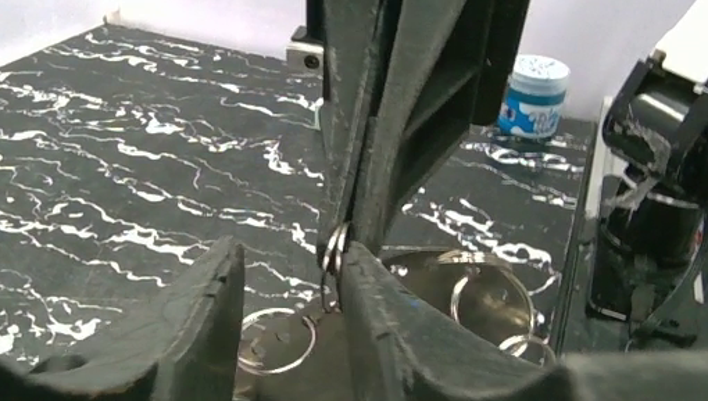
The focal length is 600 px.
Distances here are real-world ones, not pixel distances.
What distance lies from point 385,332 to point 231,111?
60.2 centimetres

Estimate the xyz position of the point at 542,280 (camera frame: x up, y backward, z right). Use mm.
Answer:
(-60, -466, 139)

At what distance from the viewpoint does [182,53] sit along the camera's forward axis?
0.801 meters

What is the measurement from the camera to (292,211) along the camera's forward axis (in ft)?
1.687

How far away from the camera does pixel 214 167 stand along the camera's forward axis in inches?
22.29

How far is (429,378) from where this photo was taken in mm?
69

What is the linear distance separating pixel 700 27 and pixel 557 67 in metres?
0.232

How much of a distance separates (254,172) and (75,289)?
201mm

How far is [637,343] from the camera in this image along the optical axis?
1.390 feet

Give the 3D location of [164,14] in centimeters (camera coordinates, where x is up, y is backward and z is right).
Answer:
(28.8, -89.5, -29.3)

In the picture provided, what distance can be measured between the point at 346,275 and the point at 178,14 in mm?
859

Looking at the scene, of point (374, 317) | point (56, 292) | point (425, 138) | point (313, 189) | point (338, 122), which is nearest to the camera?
point (374, 317)

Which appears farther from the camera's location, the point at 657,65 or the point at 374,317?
the point at 657,65

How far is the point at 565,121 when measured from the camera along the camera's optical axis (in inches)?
27.49

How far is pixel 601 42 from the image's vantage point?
27.58 inches

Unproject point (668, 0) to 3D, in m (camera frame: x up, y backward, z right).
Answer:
(0.212, -0.657, 0.332)

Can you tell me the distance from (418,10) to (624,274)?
0.376m

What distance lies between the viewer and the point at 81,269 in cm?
43.3

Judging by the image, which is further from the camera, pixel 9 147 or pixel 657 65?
pixel 9 147

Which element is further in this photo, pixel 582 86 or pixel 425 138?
pixel 582 86

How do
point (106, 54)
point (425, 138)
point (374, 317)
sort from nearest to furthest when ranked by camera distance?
1. point (374, 317)
2. point (425, 138)
3. point (106, 54)

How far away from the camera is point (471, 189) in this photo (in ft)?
1.848

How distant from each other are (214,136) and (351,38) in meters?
0.484
